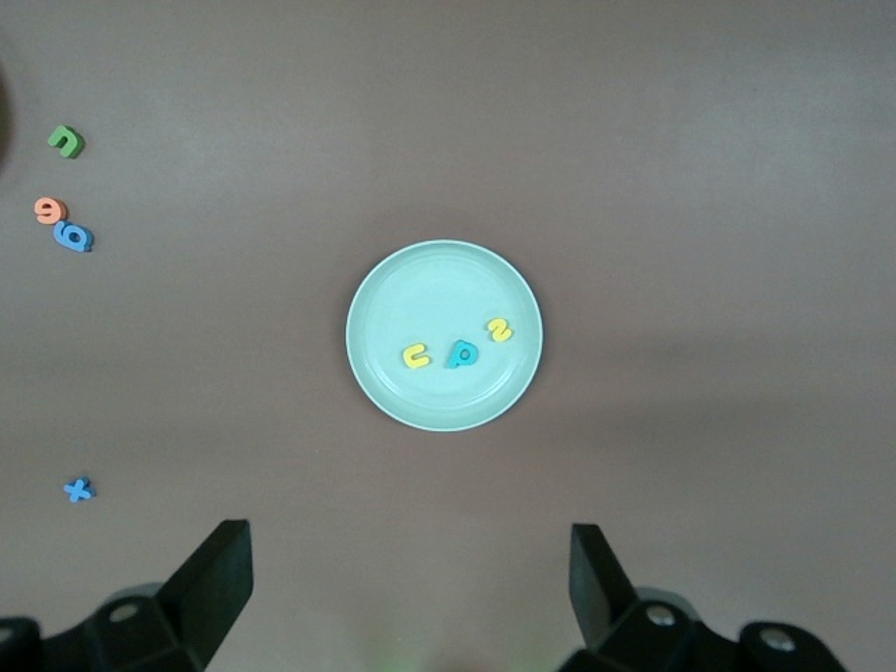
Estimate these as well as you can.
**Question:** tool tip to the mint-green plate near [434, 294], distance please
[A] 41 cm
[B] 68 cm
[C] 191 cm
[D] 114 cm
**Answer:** [A] 41 cm

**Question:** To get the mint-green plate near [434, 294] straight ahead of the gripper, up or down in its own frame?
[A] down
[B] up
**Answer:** [B] up

